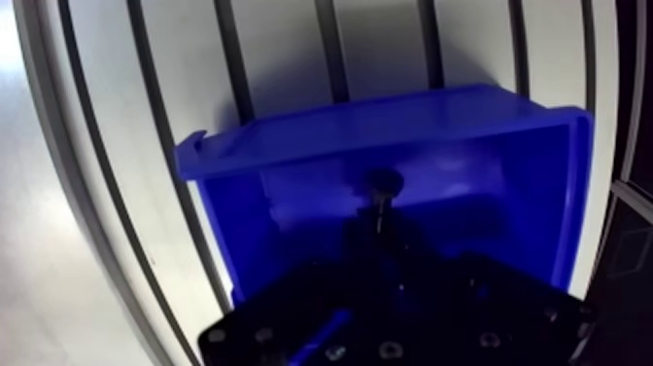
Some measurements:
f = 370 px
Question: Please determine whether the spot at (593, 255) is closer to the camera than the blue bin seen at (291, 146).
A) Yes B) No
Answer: B

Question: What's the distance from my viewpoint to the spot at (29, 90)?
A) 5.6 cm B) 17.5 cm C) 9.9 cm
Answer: B

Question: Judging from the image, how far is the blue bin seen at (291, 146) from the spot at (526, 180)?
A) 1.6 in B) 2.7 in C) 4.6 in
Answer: C

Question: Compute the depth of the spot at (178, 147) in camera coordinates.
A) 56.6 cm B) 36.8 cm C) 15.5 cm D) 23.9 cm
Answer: C

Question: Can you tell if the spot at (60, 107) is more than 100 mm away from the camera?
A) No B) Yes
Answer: B

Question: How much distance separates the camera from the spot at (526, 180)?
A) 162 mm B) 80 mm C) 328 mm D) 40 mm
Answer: A

